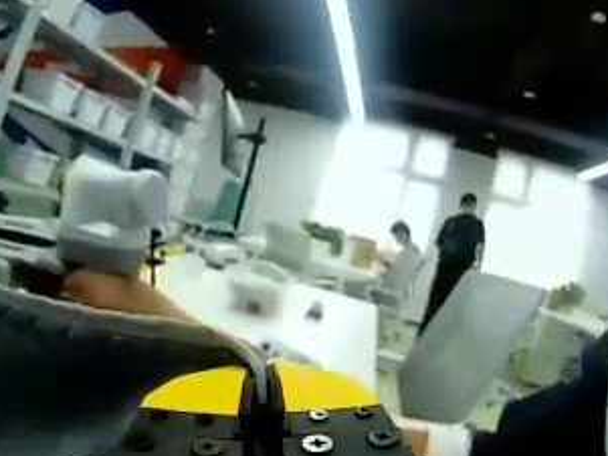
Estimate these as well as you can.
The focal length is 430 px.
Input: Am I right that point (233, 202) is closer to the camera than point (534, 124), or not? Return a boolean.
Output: True
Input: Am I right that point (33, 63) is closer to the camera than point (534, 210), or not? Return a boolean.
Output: True
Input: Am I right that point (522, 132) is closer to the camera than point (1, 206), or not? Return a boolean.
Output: False
